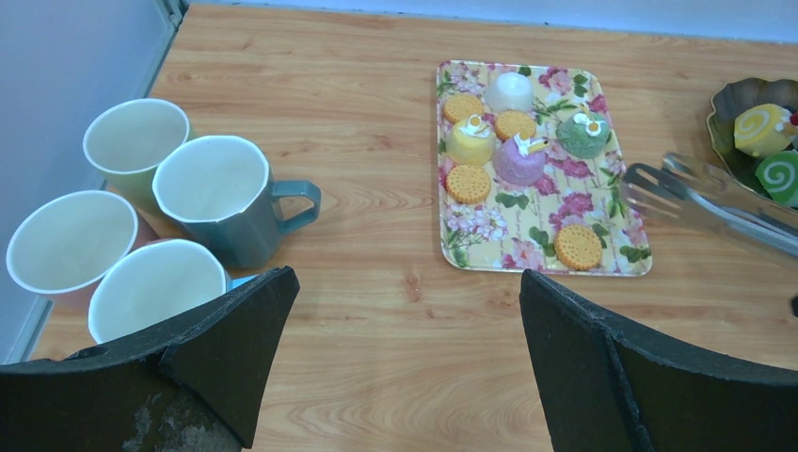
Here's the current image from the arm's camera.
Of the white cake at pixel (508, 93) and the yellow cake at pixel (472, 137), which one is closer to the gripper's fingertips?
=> yellow cake
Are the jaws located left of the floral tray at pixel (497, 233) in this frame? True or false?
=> true
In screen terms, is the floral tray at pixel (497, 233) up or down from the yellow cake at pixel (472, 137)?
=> down
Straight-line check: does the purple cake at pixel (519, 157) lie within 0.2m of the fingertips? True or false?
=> false
